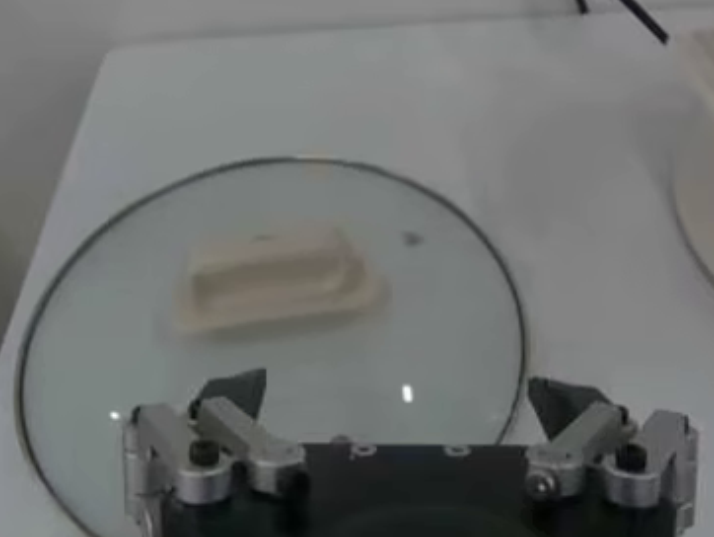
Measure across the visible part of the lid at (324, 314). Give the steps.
Real size: about 27.7 cm
Edge pixels: (18, 414), (500, 258)
Size in the image = sqrt((500 - 18)^2 + (414 - 258)^2) = 507 px
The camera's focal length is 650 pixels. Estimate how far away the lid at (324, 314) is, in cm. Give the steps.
Depth = focal length * real size / size in the image = 650 * 27.7 / 507 = 35.5 cm
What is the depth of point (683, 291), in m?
0.385
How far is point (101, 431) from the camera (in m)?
0.318
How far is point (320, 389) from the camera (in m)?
0.335
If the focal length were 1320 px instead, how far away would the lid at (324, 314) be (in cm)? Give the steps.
Depth = focal length * real size / size in the image = 1320 * 27.7 / 507 = 72.1 cm
